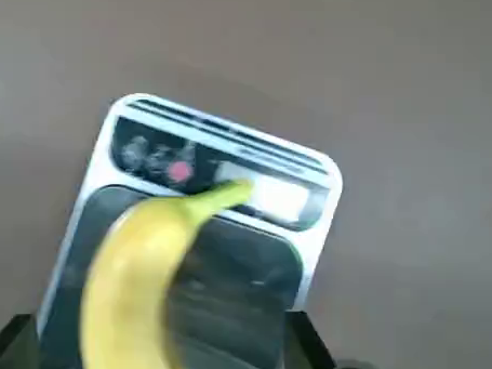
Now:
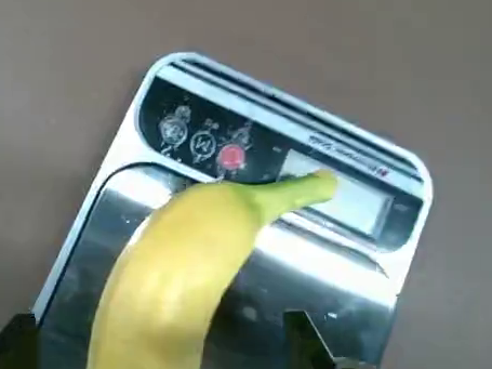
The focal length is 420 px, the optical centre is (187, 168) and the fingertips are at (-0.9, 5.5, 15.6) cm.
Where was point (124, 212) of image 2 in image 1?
[102, 219]
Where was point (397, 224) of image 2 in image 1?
[310, 208]
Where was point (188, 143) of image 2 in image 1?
[146, 163]
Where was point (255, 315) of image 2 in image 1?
[200, 285]
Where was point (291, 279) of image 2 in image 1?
[226, 258]
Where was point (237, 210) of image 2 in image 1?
[171, 218]
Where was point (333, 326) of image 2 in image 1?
[261, 291]
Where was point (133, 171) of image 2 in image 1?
[105, 190]
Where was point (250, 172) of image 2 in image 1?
[193, 180]
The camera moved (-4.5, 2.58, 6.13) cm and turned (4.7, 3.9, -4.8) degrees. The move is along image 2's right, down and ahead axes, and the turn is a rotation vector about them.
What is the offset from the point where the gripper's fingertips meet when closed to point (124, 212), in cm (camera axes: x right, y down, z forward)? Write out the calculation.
In image 1: (102, 219)
Lens distortion: small
Without the rotation = (102, 219) rotated by (-4.7, -3.9, 4.8) degrees = (65, 247)
Parallax in x = 65 − 124 = -59 px
Pixels from centre = 65 − 187 = -122 px
Depth = (focal length × move right − pixels from centre × move ahead) / parallax = (420 × (-4.5) − (-122) × 6.13) / (-59) = (-1890 − (-747.86)) / (-59) = -1142.14 / (-59) = 19.4 cm
Right of the camera = (x − centre x) × depth / focal length = (124 − 187) × 19.4 / 420 = -2.9 cm
Down from the camera = (y − centre y) × depth / focal length = (212 − 168) × 19.4 / 420 = 2.0 cm
From the fingertips = (right, down, depth) − fingertips = (-2.9, 2.0, 19.4) − (-0.9, 5.5, 15.6) = (-2.0, -3.5, 3.8) cm
Between the fingers? no
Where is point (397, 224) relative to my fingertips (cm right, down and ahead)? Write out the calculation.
In image 1: (310, 208)
Lens distortion: small
Without the rotation = (310, 208) rotated by (-4.7, -3.9, 4.8) degrees = (276, 251)
Parallax in x = 276 − 397 = -121 px
Pixels from centre = 276 − 187 = 89 px
Depth = (focal length × move right − pixels from centre × move ahead) / parallax = (420 × (-4.5) − 89 × 6.13) / (-121) = (-1890 − 545.57) / (-121) = -2435.57 / (-121) = 20.1 cm
Right of the camera = (x − centre x) × depth / focal length = (397 − 187) × 20.1 / 420 = 10.1 cm
Down from the camera = (y − centre y) × depth / focal length = (224 − 168) × 20.1 / 420 = 2.7 cm
From the fingertips = (right, down, depth) − fingertips = (10.1, 2.7, 20.1) − (-0.9, 5.5, 15.6) = (11.0, -2.8, 4.5) cm
Between the fingers? no
